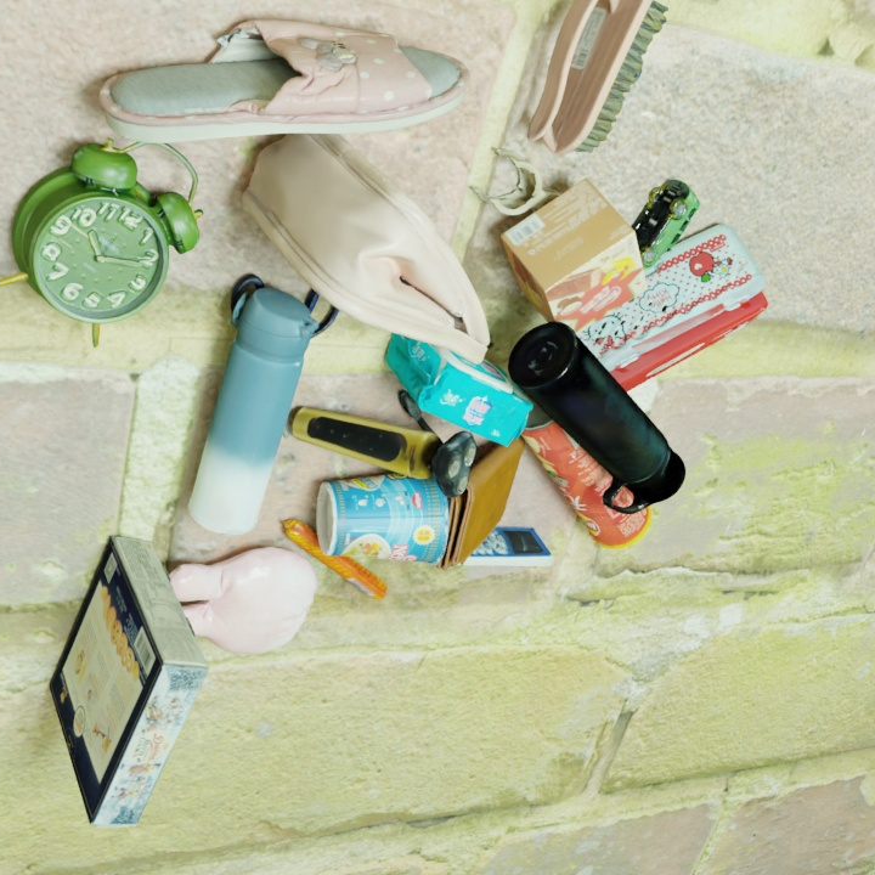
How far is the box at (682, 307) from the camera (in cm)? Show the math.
Edge pixels: (593, 354), (752, 257)
Physical size parallel to the image plane ≈ 18.5 cm
Apparent size = √((752 − 593)² + (354 − 257)²) = 186 px
Focal length ≈ 1120 px
Depth = focal length × physical size / apparent size = 1120 × 18.5 / 186 = 111.4 cm
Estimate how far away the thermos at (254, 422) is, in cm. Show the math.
Edge pixels: (282, 291), (229, 535)
Physical size parallel to the image plane ≈ 21.5 cm
Apparent size = √((282 − 229)² + (535 − 291)²) = 250 px
Depth = focal length × physical size / apparent size = 1120 × 21.5 / 250 = 96.3 cm
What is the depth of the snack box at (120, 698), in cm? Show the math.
Edge pixels: (122, 536), (94, 824)
Physical size parallel to the image plane ≈ 25.5 cm
Apparent size = √((122 − 94)² + (824 − 536)²) = 289 px
Depth = focal length × physical size / apparent size = 1120 × 25.5 / 289 = 98.8 cm
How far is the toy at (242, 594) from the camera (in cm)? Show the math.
Edge pixels: (170, 583), (317, 583)
Physical size parallel to the image plane ≈ 14.2 cm
Apparent size = 317 − 170 = 147 px
Depth = focal length × physical size / apparent size = 1120 × 14.2 / 147 = 108.2 cm
